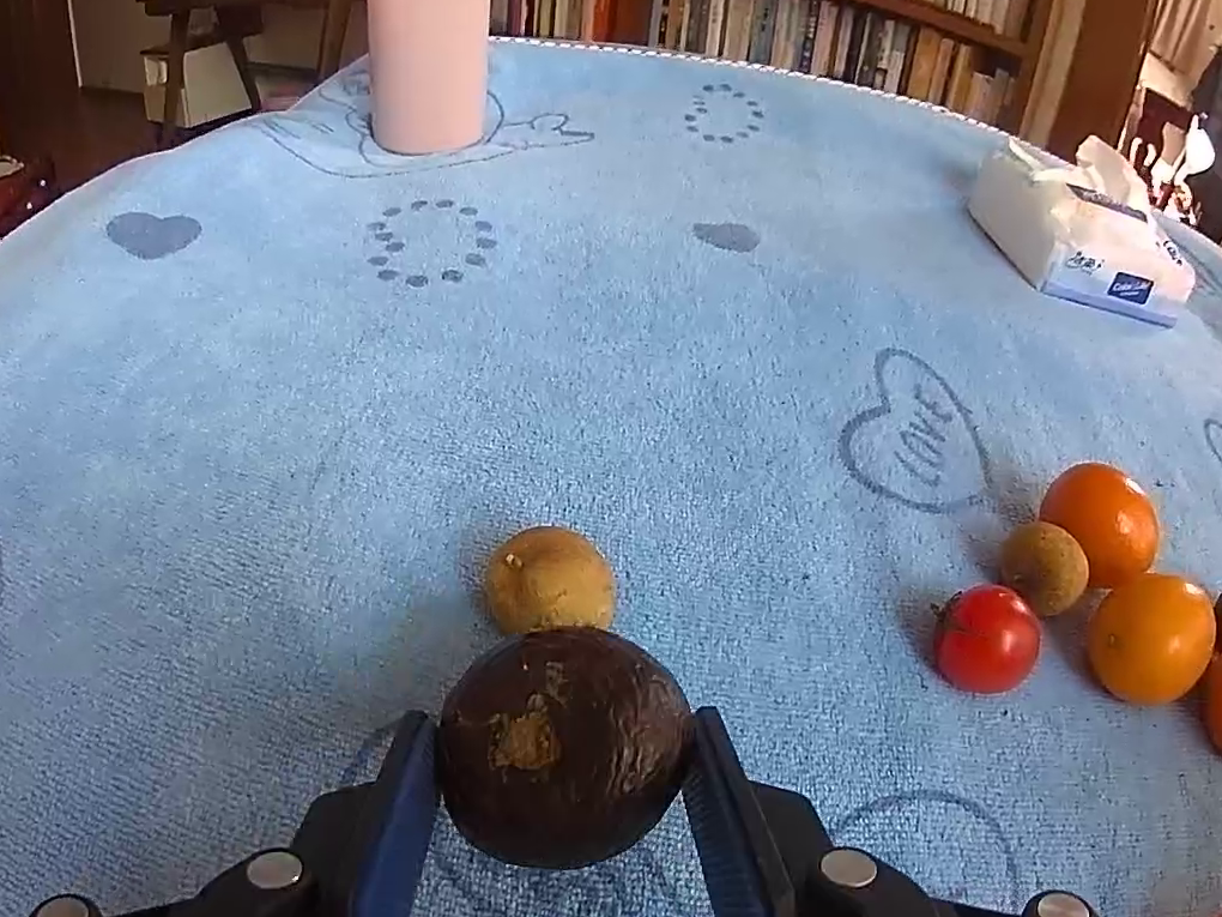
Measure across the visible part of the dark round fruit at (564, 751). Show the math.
Physical span: about 3.9 cm
Opposite edges: (564, 627), (564, 868)
Apparent span = 868 - 627 = 241 px
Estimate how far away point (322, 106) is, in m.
0.363
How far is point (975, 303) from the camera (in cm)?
28.2
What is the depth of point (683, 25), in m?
1.233
